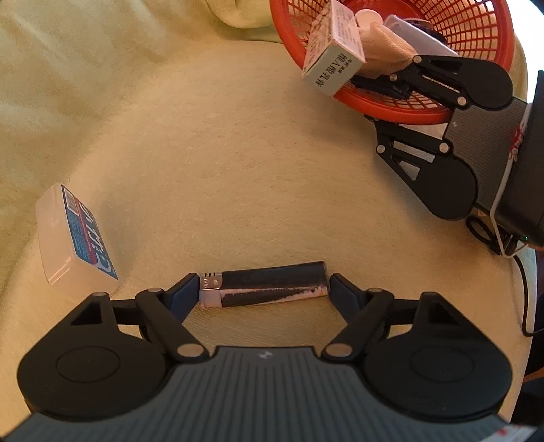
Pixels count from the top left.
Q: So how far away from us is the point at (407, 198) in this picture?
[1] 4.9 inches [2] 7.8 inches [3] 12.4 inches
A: [2] 7.8 inches
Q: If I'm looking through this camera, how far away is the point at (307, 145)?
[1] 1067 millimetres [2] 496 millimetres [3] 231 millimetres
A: [3] 231 millimetres
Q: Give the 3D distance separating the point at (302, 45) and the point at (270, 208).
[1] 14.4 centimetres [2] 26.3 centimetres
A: [1] 14.4 centimetres
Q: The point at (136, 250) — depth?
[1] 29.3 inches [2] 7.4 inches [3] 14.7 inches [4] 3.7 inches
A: [2] 7.4 inches
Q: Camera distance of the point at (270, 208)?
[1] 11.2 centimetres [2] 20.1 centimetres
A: [2] 20.1 centimetres
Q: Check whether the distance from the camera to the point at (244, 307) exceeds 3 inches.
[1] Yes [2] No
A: [1] Yes
